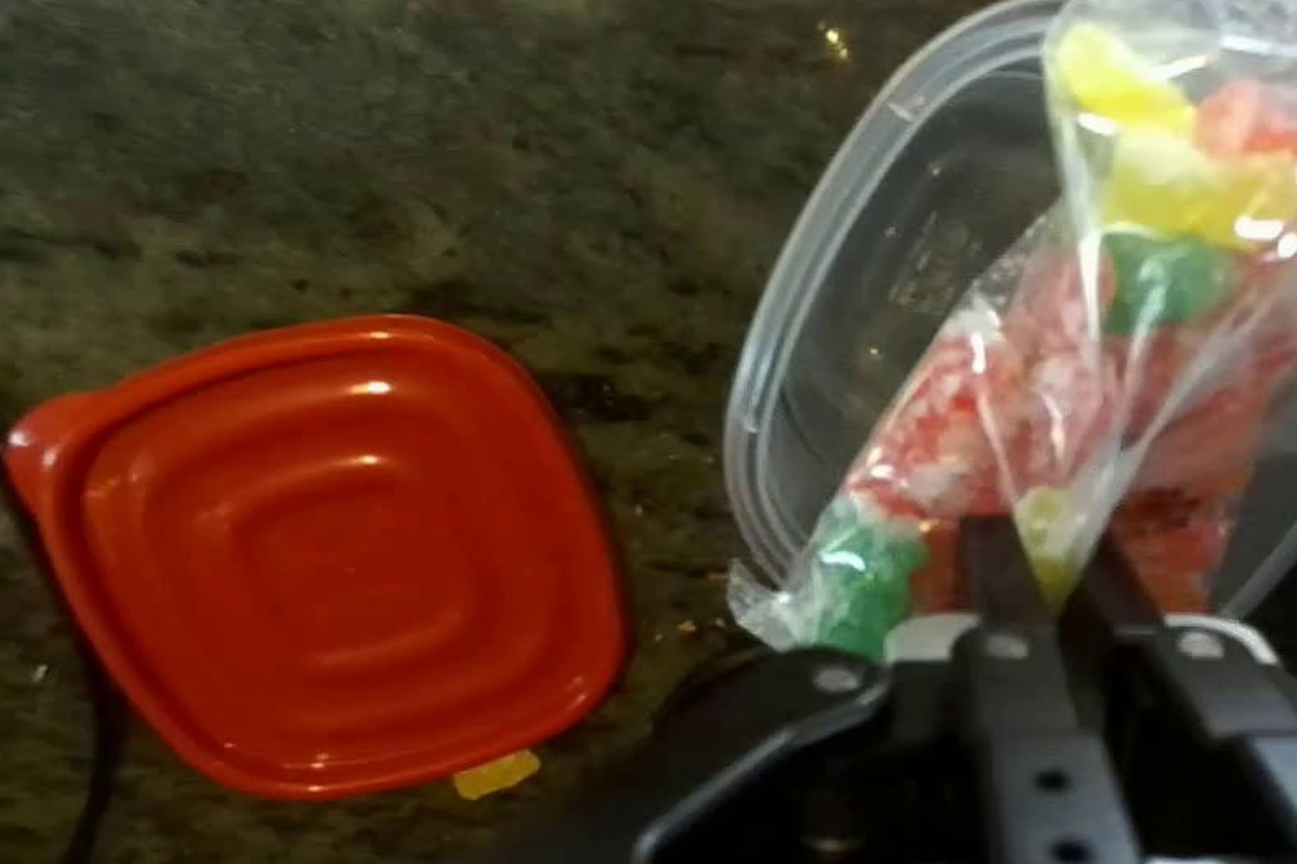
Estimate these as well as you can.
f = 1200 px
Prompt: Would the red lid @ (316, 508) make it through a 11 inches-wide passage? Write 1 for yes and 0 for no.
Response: 1

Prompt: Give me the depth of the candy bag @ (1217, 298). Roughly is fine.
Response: 15 centimeters

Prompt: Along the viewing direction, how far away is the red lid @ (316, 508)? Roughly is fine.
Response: 36 centimeters

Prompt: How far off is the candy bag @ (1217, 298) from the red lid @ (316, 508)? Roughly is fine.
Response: 29 centimeters

